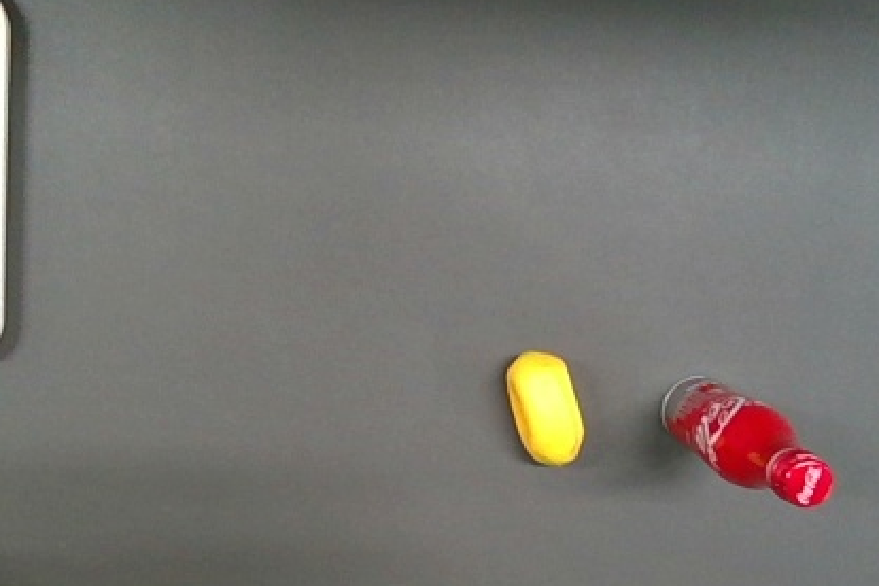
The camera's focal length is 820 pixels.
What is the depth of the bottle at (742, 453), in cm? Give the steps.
Real span ≈ 4.9 cm
Edge pixels: (729, 481), (766, 407)
Span in pixels = √((766 - 729)² + (481 - 407)²) = 83 px
Depth = focal length × real span / span in pixels = 820 × 4.9 / 83 = 48.4 cm
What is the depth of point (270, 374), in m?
0.587
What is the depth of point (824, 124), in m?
0.559
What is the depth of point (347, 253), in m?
0.572
